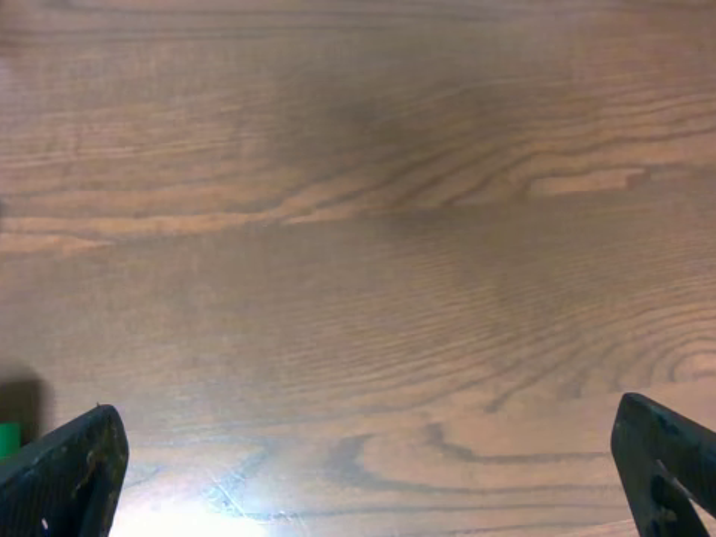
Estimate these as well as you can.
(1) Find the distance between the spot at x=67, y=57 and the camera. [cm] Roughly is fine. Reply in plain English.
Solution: The camera sees the spot at x=67, y=57 at a depth of 43 cm.
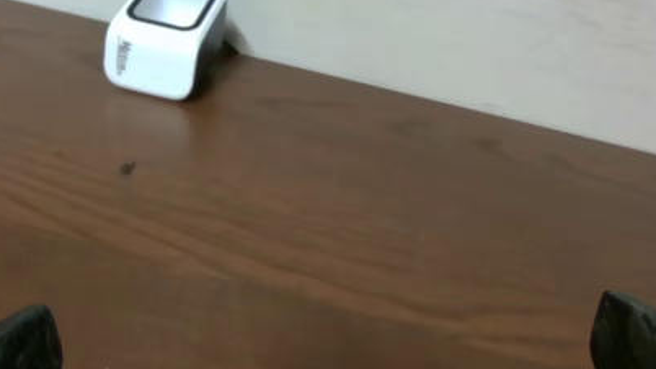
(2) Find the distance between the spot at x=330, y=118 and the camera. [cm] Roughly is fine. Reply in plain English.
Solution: The camera sees the spot at x=330, y=118 at a depth of 52 cm.
